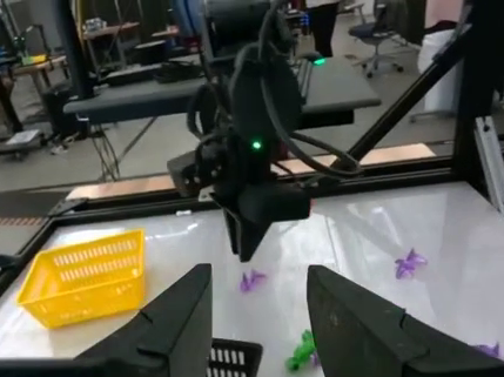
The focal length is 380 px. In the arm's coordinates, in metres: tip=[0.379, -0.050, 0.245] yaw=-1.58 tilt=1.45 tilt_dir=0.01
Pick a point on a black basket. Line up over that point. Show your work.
Black basket: at (235, 357)
Spot straight below the gripper: below the image
Offset right in the image ≈ -0.031 m
Offset up in the image ≈ 0.160 m
Image right, in the arm's axes = (cos(yaw), sin(yaw)) = (cos(-1.58), sin(-1.58)) = (-0.009, -1.000)
Image up, in the arm's axes = (-sin(yaw), cos(yaw)) = (1.000, -0.009)
Move = offset right * image right + offset up * image up = -0.031 * (-0.009, -1.000) + 0.160 * (1.000, -0.009) = (0.160, 0.030) m
New position = tip + move = (0.379, -0.050) + (0.160, 0.030) = (0.539, -0.020) m
Distance to move = sqrt(0.160^2 + 0.030^2) = 0.163 m
Already lined up (within 0.02 m)? 0.163 >= 0.02, so no
